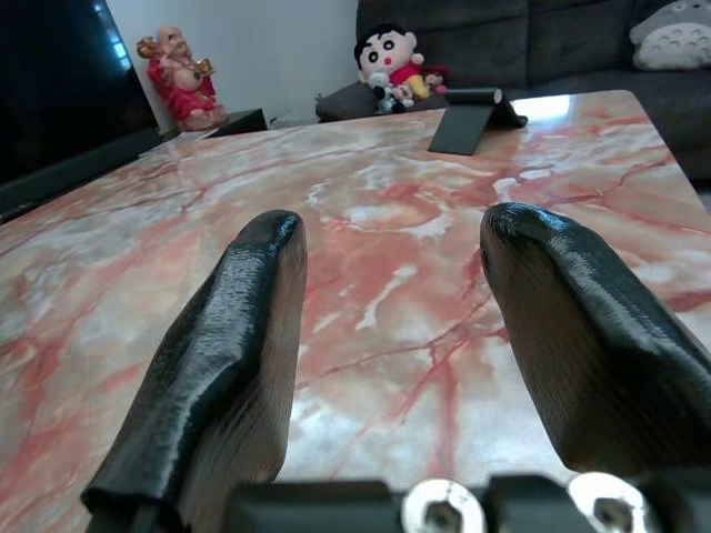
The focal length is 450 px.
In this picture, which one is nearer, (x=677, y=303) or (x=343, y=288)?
(x=677, y=303)

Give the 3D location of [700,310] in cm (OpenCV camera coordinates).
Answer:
(18.8, 2.5, 24.0)

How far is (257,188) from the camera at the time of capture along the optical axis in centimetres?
58.3

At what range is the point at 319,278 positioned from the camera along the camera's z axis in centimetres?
35.0

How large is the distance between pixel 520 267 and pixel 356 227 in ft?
1.119

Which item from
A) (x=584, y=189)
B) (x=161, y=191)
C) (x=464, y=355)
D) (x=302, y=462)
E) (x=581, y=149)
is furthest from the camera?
(x=161, y=191)

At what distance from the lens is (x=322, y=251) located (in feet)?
1.274

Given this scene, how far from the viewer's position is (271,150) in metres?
0.737

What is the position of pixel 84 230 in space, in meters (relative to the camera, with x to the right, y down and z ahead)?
(-0.347, -0.042, 0.588)

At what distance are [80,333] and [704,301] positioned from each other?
0.424 meters

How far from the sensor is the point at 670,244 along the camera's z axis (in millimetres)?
295

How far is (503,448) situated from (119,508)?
0.586 ft

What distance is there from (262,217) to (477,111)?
0.505 metres

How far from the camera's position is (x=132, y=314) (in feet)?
1.198

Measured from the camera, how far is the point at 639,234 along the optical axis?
12.32 inches

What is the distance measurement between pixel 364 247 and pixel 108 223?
15.42 inches

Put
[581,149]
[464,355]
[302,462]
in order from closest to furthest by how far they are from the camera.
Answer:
[302,462] < [464,355] < [581,149]

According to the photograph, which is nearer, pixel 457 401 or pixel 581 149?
pixel 457 401

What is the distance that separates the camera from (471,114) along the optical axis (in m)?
0.537

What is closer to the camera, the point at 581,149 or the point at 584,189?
the point at 584,189

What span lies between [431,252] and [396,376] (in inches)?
5.15

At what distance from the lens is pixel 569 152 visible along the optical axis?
18.27 inches

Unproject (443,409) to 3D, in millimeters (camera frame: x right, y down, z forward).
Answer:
(45, 71, 219)
